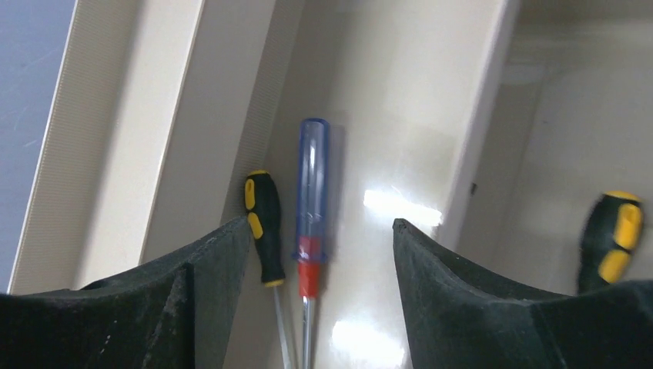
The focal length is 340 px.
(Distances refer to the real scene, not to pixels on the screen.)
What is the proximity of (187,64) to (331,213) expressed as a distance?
0.413 ft

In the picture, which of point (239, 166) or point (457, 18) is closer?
point (457, 18)

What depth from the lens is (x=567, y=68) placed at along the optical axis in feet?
0.891

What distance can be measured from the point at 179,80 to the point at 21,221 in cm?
48.1

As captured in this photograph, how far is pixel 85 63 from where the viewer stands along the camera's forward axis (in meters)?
0.259

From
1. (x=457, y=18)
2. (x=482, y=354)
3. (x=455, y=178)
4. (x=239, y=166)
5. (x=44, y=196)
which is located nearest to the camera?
(x=482, y=354)

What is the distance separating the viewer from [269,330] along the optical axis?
241 millimetres

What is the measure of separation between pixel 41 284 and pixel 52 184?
0.265 feet

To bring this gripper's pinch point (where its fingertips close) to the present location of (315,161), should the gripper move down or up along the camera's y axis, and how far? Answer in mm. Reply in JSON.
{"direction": "up", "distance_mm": 33}

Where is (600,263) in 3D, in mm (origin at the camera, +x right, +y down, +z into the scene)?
(186, 56, 229)

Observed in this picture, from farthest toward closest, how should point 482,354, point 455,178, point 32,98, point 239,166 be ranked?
1. point 32,98
2. point 239,166
3. point 455,178
4. point 482,354

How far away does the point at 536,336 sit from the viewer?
0.049 meters

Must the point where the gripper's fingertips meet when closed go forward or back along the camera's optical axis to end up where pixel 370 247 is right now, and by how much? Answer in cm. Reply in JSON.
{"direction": "forward", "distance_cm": 6.5}

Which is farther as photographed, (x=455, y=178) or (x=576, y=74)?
(x=576, y=74)

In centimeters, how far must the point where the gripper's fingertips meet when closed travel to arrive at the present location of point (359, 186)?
7.9

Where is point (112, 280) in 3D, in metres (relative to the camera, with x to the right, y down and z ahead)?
(-0.052, 0.023, 0.079)

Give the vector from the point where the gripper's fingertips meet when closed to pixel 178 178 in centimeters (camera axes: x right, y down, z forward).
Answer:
(-7.3, -2.1, 2.1)

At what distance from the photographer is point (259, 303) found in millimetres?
239

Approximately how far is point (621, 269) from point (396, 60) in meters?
0.209

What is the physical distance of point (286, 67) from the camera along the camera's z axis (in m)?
0.247

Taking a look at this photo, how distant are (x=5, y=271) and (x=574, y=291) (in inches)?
26.63

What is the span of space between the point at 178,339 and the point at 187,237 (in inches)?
4.24

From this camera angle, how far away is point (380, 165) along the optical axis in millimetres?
216

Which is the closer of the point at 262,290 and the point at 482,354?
the point at 482,354

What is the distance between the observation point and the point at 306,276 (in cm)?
22.5

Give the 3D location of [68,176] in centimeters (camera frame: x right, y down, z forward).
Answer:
(-21.2, -0.5, 26.5)

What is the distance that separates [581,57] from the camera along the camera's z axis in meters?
0.267
